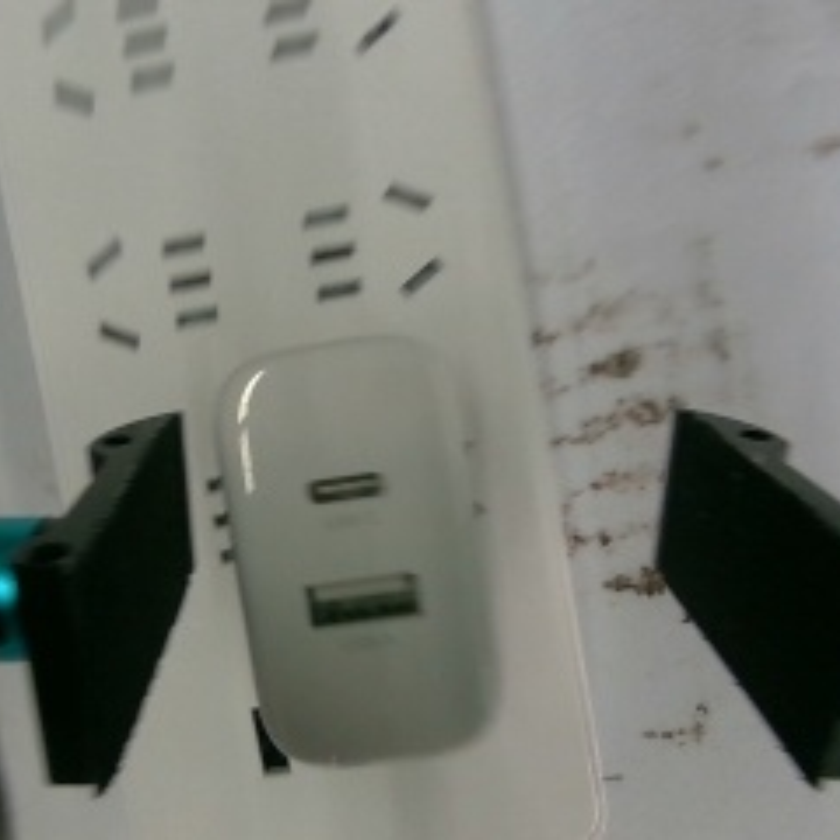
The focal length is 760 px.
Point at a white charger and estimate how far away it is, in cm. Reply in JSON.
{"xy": [358, 540], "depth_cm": 11.8}
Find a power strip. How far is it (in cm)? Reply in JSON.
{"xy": [131, 194], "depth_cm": 13.2}
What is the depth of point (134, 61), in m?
0.131
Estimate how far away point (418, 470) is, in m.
0.119
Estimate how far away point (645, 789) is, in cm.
16.0
